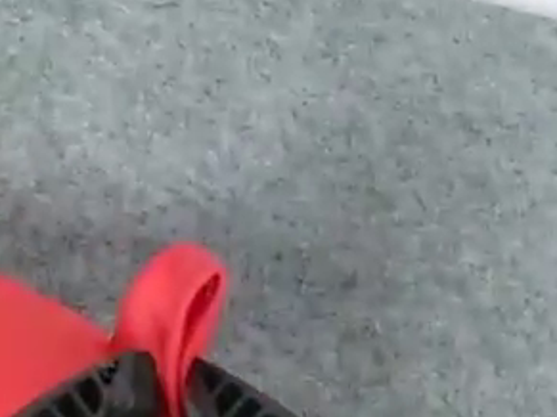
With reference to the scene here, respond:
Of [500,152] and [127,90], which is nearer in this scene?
[127,90]

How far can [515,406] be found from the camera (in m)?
0.35

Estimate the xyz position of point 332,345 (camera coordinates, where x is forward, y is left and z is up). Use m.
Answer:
(0.333, -0.021, -0.053)

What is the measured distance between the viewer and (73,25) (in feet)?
1.12

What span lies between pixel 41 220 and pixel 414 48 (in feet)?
0.61

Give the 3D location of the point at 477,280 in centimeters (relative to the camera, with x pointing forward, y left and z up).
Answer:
(36.4, -8.3, -3.0)

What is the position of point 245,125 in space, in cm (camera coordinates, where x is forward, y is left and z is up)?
(35.3, 1.3, 3.4)

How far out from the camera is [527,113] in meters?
0.40

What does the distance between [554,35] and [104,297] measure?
0.25 meters

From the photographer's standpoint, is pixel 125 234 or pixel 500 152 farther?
pixel 500 152

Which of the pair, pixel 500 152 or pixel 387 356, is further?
pixel 500 152

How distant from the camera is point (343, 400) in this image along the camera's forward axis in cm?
32.7

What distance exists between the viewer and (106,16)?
349 millimetres

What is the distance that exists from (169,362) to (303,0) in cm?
27.4

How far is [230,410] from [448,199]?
267 mm

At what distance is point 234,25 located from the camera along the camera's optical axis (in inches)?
14.46

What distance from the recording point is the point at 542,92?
16.12 inches

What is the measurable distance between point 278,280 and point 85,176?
84mm

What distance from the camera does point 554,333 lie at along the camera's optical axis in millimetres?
367

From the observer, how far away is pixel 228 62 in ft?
1.18

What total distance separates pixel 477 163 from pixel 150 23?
15.3cm
